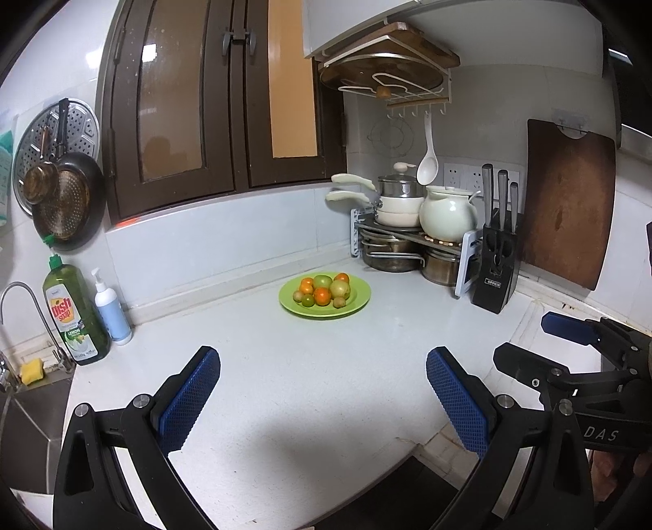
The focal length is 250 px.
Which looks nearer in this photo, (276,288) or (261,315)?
(261,315)

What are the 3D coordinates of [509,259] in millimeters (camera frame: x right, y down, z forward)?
(405, -37, 434)

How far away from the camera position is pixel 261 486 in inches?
8.22

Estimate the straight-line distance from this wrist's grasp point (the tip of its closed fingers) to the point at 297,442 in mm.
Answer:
229

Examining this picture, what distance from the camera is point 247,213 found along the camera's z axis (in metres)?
0.624

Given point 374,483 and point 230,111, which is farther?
point 230,111

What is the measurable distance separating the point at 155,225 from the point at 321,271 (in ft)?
1.621

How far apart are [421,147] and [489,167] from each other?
1.119 feet

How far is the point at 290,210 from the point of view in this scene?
0.696m

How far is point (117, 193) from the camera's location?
45.2 cm

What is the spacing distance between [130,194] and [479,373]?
0.859 meters

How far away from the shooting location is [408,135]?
66.9cm

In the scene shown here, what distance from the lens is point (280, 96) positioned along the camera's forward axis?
62.2 centimetres

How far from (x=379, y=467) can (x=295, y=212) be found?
2.132ft

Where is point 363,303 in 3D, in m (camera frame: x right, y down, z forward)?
(0.090, 0.059, 0.549)

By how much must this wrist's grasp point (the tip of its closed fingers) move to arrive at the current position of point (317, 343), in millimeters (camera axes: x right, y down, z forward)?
(-11, 91, 332)

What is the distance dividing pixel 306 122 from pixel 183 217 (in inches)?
19.45

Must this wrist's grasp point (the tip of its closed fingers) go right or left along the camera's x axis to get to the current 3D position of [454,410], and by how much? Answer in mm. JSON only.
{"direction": "right", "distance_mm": 52}

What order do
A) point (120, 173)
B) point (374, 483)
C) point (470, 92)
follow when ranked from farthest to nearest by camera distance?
point (470, 92) > point (120, 173) > point (374, 483)

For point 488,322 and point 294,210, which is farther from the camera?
point 294,210

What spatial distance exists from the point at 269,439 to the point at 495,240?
548mm

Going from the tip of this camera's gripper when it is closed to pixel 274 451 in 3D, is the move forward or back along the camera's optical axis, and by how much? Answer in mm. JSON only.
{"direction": "forward", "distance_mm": 126}

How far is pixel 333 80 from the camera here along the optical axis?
1.633ft

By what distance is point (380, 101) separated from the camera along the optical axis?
661 millimetres

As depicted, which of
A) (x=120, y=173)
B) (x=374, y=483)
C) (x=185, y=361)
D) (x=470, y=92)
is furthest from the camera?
(x=470, y=92)

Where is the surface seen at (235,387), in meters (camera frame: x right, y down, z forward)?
(-0.142, 0.180, 0.358)

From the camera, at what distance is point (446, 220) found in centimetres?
53.3
